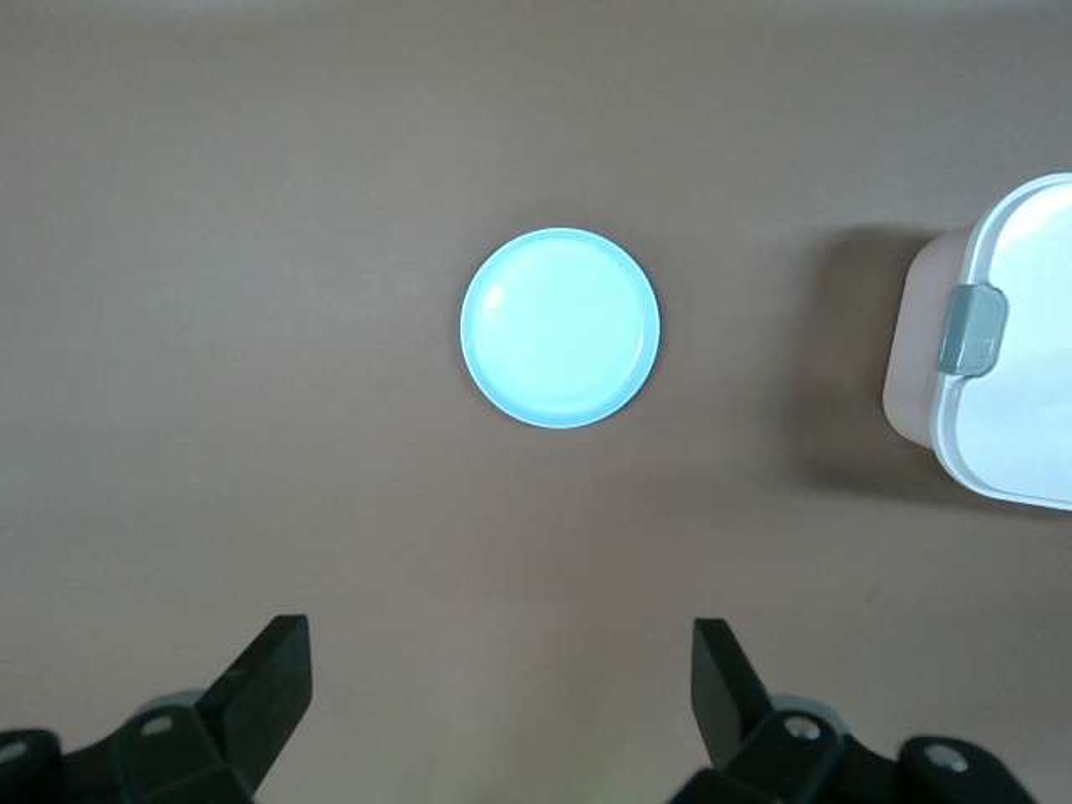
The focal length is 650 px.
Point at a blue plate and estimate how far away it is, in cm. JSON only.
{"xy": [560, 310], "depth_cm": 61.1}
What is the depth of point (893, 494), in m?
0.64
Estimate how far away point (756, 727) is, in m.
0.11
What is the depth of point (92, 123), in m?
0.61
